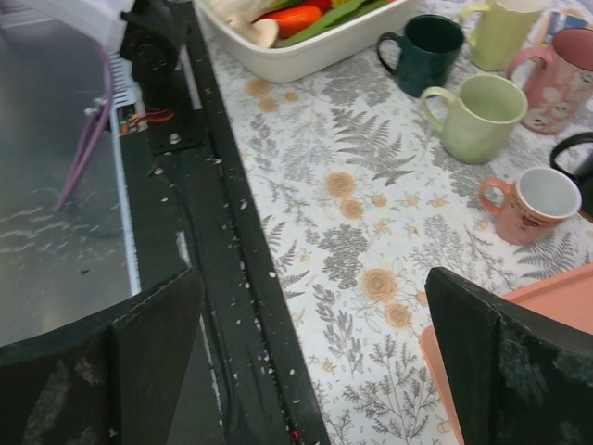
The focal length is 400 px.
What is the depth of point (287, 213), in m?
0.513
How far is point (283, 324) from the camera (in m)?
0.445
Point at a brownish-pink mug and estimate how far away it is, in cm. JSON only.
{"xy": [543, 197], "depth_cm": 46.5}
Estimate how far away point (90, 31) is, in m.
0.465
